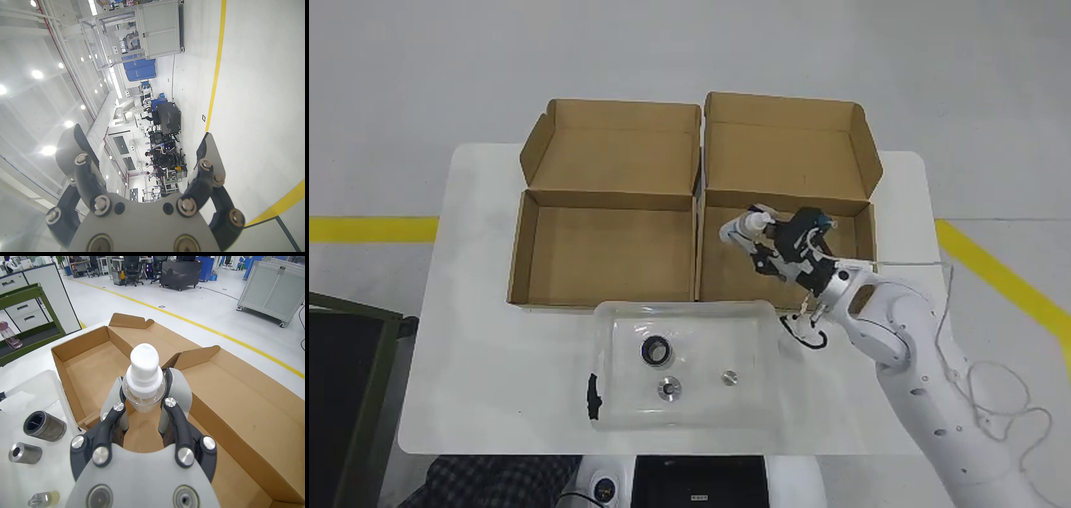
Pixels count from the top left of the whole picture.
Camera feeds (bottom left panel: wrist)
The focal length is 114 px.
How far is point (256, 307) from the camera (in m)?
2.007
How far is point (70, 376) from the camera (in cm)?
38.0
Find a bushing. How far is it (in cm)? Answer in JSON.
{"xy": [44, 425], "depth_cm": 21.7}
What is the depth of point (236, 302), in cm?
261.2
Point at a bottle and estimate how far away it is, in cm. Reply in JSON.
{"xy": [144, 370], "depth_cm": 7.3}
